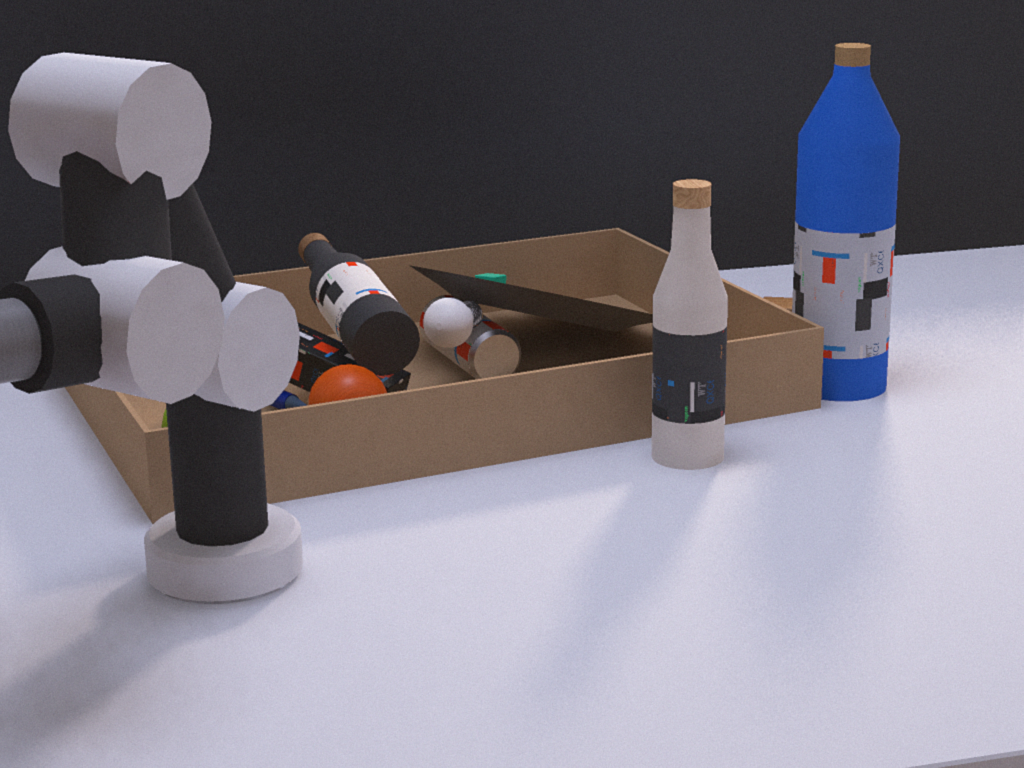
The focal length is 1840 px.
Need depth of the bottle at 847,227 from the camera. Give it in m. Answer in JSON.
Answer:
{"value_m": 1.60}
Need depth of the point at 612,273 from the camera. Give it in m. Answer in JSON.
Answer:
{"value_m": 1.96}
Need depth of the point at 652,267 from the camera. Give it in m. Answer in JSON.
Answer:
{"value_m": 1.89}
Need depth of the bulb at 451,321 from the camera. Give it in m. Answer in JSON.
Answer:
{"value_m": 1.63}
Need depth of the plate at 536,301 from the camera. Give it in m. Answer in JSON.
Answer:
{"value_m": 1.66}
